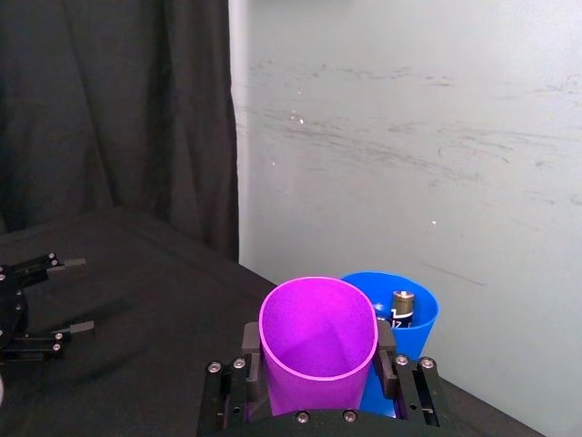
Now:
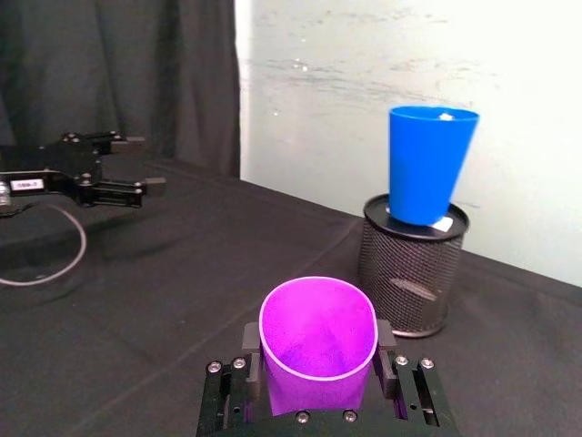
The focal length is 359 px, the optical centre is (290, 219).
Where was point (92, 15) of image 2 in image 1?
[78, 78]
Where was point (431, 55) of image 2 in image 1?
[432, 120]
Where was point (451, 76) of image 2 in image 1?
[454, 143]
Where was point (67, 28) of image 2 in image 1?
[52, 94]
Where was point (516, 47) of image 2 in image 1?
[527, 120]
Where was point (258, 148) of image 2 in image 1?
[257, 196]
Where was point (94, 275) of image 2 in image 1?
[22, 417]
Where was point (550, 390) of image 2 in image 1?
out of view
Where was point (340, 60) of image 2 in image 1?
[337, 116]
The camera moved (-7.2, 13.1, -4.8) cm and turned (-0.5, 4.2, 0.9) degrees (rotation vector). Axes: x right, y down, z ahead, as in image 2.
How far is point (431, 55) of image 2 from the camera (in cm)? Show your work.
In image 1: (432, 120)
Lens distortion: small
Without the rotation = (432, 120) rotated by (0.5, -4.2, -0.9) degrees = (401, 117)
Parallax in y = 117 - 55 = 62 px
Pixels from centre = 117 - 219 = -102 px
Depth = (focal length * move down - pixels from centre * move ahead) / parallax = (359 * 13.1 - (-102) * (-4.8)) / 62 = (4702.9 - 489.6) / 62 = 4213.3 / 62 = 68.0 cm
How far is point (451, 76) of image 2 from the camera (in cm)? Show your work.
In image 1: (454, 143)
Lens distortion: small
Without the rotation = (454, 143) rotated by (0.5, -4.2, -0.9) degrees = (422, 140)
Parallax in y = 140 - 76 = 64 px
Pixels from centre = 140 - 219 = -79 px
Depth = (focal length * move down - pixels from centre * move ahead) / parallax = (359 * 13.1 - (-79) * (-4.8)) / 64 = (4702.9 - 379.2) / 64 = 4323.7 / 64 = 67.6 cm
